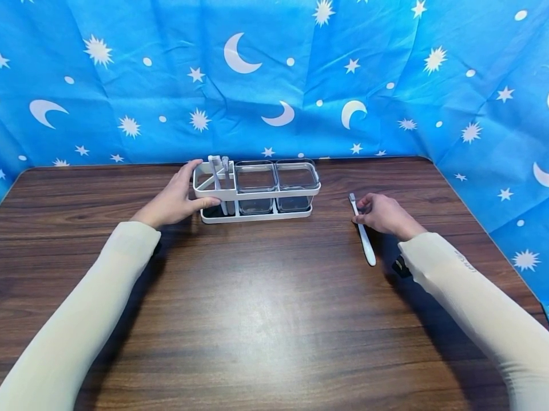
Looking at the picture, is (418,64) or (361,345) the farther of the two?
(418,64)

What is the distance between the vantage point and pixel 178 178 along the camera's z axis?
0.45 metres

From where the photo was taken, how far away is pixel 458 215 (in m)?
0.60

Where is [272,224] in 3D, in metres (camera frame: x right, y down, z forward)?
(-0.004, 0.043, 0.544)

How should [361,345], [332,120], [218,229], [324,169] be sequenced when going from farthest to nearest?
[324,169] → [332,120] → [218,229] → [361,345]

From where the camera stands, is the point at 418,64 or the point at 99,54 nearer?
the point at 99,54

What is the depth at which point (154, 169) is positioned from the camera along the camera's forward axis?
0.64 metres

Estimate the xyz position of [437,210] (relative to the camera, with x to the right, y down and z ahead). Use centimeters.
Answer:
(35.3, 1.1, 60.6)

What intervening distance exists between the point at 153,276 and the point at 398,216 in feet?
1.42

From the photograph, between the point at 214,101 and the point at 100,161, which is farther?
the point at 100,161

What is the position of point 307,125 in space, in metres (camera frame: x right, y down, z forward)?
(0.072, -0.195, 0.597)

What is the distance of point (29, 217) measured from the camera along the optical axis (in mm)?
527

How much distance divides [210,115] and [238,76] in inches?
4.19

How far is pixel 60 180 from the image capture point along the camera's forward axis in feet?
1.97

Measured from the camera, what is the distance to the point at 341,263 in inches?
19.90

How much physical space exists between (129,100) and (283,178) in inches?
14.41

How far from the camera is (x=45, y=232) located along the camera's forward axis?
0.51m

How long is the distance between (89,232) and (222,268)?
0.29m

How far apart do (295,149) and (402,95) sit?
248mm

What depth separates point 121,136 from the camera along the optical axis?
0.57 meters

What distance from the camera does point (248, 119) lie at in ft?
1.89

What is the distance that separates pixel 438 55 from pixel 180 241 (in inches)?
25.07

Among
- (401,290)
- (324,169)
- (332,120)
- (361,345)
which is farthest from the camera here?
(324,169)
